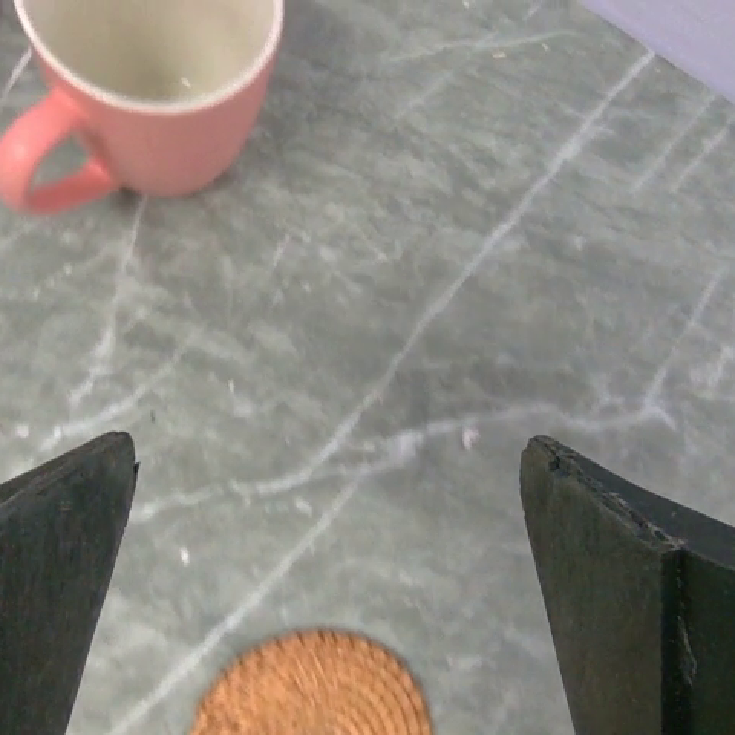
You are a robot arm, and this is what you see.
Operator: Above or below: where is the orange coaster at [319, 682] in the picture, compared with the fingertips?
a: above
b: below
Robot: b: below
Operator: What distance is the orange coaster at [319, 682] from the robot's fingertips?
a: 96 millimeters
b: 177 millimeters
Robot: b: 177 millimeters
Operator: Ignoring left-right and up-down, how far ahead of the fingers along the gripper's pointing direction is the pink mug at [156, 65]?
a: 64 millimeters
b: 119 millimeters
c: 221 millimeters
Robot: c: 221 millimeters
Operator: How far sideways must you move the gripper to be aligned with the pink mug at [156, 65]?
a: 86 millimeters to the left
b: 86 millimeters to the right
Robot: a: 86 millimeters to the left
